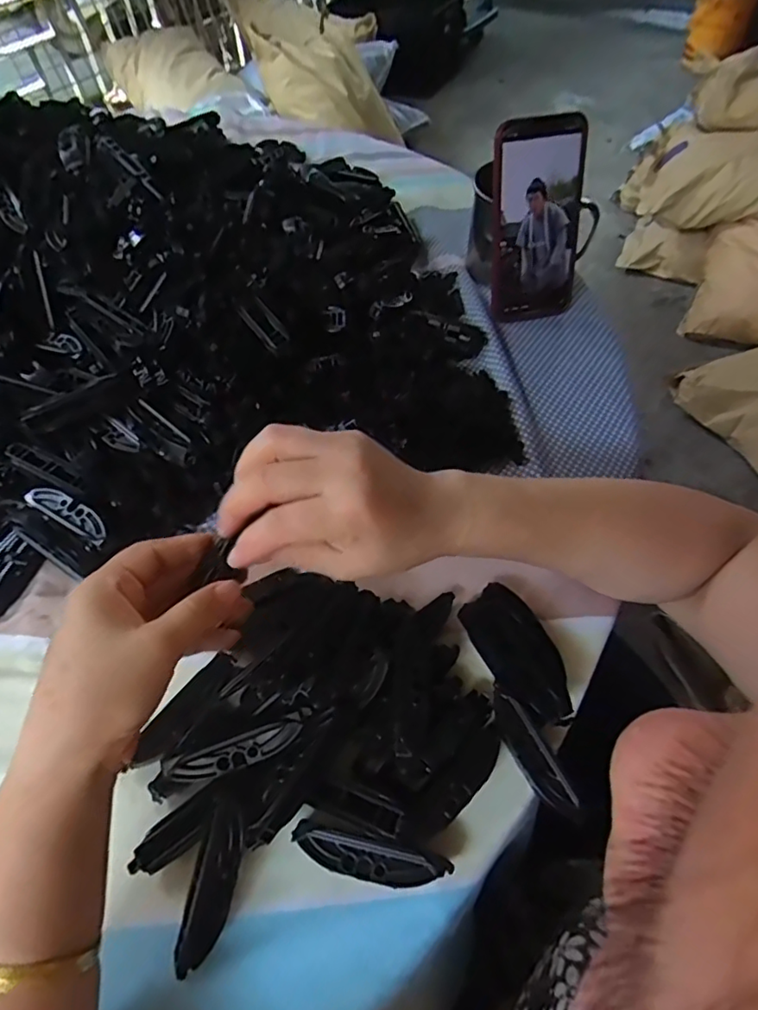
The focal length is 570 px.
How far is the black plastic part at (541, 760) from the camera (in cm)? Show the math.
Opposite edges: (494, 687), (575, 813)
Actual size across the view ~ 8.2 cm
Size in pixels = sqrt((575 - 494)**2 + (813 - 687)**2) = 150 px
Distance = focal length * actual size / size in pixels = 570 * 8.2 / 150 = 31.2 cm
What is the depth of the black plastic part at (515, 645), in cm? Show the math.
Opposite edges: (481, 592), (566, 724)
Actual size across the view ~ 9.4 cm
Size in pixels = sqrt((566 - 481)**2 + (724 - 592)**2) = 157 px
Distance = focal length * actual size / size in pixels = 570 * 9.4 / 157 = 34.1 cm
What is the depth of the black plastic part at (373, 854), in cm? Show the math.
Opposite edges: (299, 822), (452, 874)
Actual size across the view ~ 8.1 cm
Size in pixels = sqrt((452 - 299)**2 + (874 - 822)**2) = 162 px
Distance = focal length * actual size / size in pixels = 570 * 8.1 / 162 = 28.5 cm
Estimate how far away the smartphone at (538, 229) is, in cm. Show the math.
Opposite edges: (547, 115), (543, 317)
Actual size across the view ~ 17.1 cm
Size in pixels = sqrt((547 - 543)**2 + (317 - 115)**2) = 202 px
Distance = focal length * actual size / size in pixels = 570 * 17.1 / 202 = 48.3 cm
